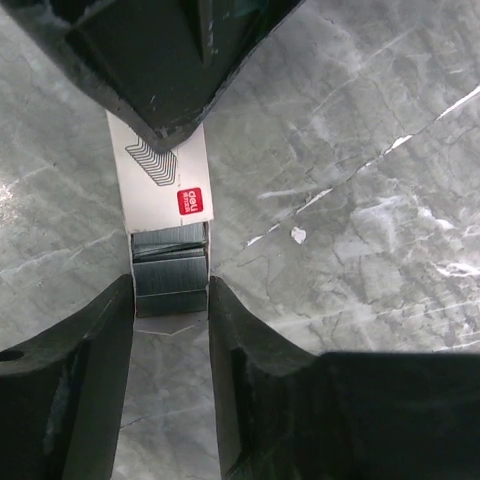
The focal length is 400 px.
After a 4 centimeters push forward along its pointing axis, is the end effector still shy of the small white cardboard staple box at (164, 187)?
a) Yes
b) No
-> b) No
